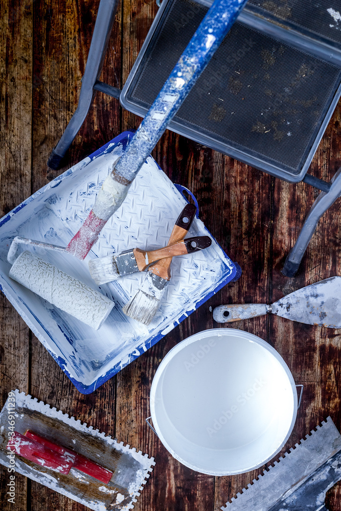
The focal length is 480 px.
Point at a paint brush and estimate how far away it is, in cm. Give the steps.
Position in the image: (139, 259)
Edges: (90, 274), (205, 240)
Span in the image = √((205 − 90)² + (274 − 240)²) = 120 px
Physical span ≈ 21.7 cm
Depth = focal length × physical span / span in the image = 480 × 21.7 / 120 = 86.8 cm
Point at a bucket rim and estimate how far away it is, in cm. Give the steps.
Position in the image: (200, 338)
Edges: (196, 470), (236, 328)
Span in the image = √((236 − 196)² + (470 − 328)²) = 148 px
Physical span ≈ 24.9 cm
Depth = focal length × physical span / span in the image = 480 × 24.9 / 148 = 80.8 cm
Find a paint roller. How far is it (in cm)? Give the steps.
Position in the image: (61, 289)
Edges: (14, 261), (106, 317)
Span in the image = √((106 − 14)² + (317 − 261)²) = 108 px
Physical span ≈ 19.5 cm
Depth = focal length × physical span / span in the image = 480 × 19.5 / 108 = 86.7 cm
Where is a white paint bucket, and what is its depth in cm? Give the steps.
Position in the image: (223, 401)
Edges: (156, 372), (290, 431)
Span in the image = √((290 − 156)² + (431 − 372)²) = 146 px
Physical span ≈ 26.7 cm
Depth = focal length × physical span / span in the image = 480 × 26.7 / 146 = 87.8 cm
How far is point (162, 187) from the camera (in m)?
0.891
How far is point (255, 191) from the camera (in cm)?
97.1
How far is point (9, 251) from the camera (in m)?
0.883
